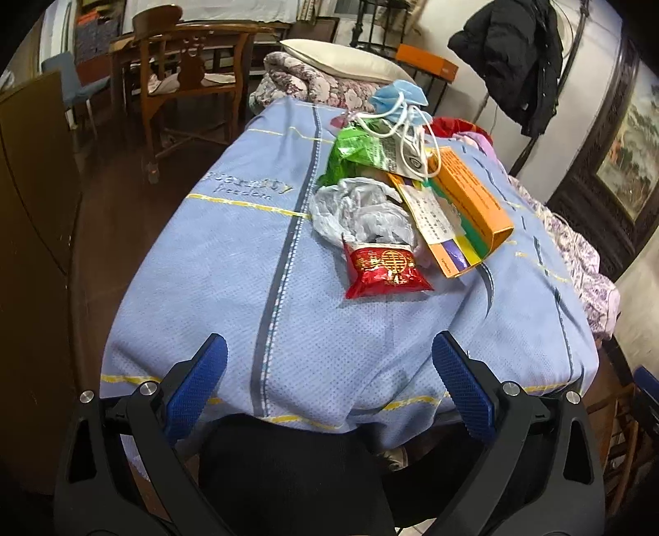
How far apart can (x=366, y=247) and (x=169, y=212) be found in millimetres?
960

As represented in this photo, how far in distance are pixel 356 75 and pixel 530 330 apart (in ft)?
3.715

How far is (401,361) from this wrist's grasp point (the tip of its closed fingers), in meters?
0.047

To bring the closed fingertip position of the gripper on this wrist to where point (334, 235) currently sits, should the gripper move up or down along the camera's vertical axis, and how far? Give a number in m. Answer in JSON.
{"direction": "up", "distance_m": 0.055}

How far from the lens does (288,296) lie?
0.150 m

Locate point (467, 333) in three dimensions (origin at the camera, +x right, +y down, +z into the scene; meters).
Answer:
(0.086, 0.044, 0.139)

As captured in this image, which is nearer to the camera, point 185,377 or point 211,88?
point 185,377

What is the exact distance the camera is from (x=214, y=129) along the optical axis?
3.754 feet

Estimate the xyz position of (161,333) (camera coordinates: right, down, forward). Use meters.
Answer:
(-0.093, 0.038, 0.113)

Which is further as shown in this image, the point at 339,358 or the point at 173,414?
the point at 339,358

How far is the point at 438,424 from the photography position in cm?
12.9

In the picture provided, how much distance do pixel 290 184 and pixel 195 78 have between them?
897 millimetres

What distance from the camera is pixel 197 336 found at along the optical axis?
11.9cm

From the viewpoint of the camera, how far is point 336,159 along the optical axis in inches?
7.27

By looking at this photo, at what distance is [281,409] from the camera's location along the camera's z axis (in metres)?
0.110

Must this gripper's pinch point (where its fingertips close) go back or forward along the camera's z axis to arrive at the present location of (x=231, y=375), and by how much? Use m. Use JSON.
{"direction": "back", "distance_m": 0.019}

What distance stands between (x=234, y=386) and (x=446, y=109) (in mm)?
1871

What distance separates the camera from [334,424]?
11.4cm

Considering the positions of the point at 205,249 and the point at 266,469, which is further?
the point at 205,249

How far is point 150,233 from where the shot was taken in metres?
0.754

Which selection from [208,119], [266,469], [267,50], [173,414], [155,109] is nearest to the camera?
[173,414]

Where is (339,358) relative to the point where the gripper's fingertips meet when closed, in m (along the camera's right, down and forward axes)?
(0.005, 0.017, 0.000)

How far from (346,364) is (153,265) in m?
0.137

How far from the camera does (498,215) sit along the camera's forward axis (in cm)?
14.6

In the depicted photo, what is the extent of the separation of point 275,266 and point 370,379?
0.296ft

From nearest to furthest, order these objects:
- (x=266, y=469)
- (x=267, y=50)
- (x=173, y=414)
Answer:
1. (x=173, y=414)
2. (x=266, y=469)
3. (x=267, y=50)

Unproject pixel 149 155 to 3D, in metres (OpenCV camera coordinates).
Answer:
(-0.792, -0.473, 0.824)
